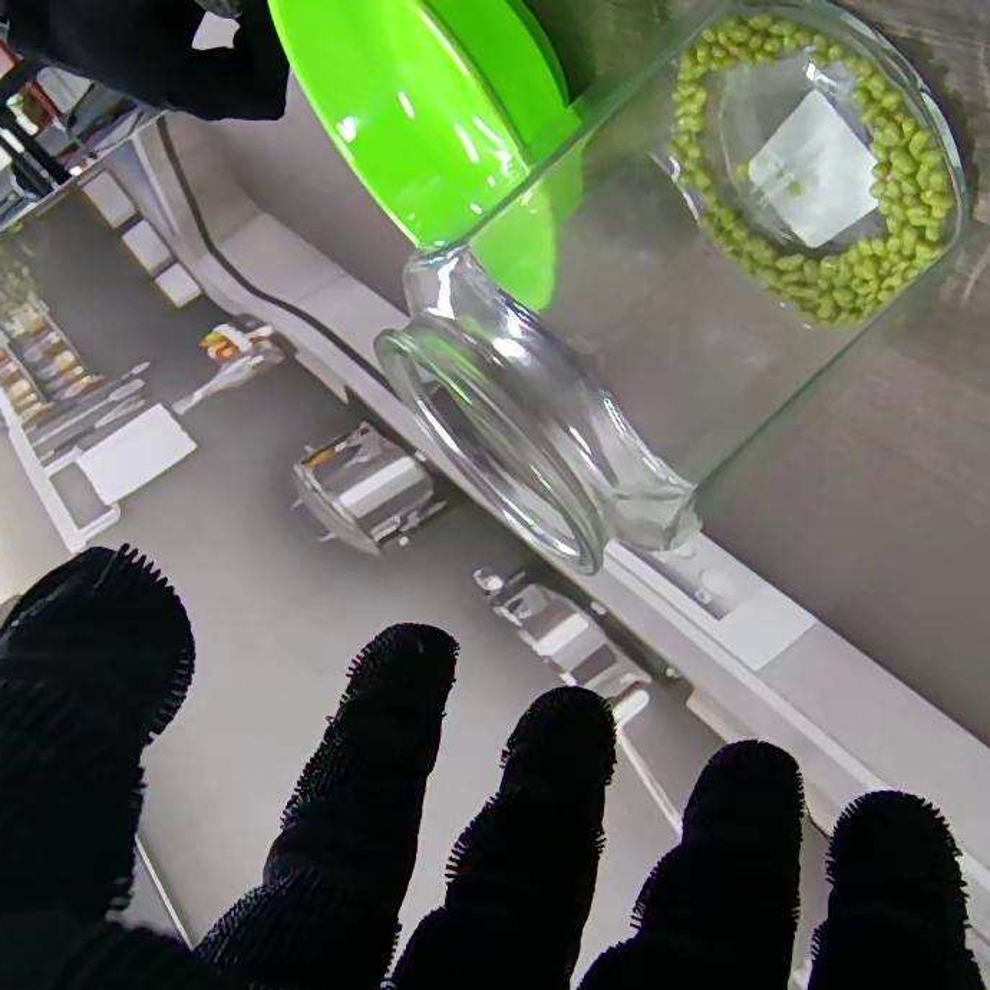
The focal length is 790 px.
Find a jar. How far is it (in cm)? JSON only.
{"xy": [578, 421], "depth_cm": 20.0}
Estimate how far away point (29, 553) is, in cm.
73.9
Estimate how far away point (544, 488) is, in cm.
21.3
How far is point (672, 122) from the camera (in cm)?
24.1
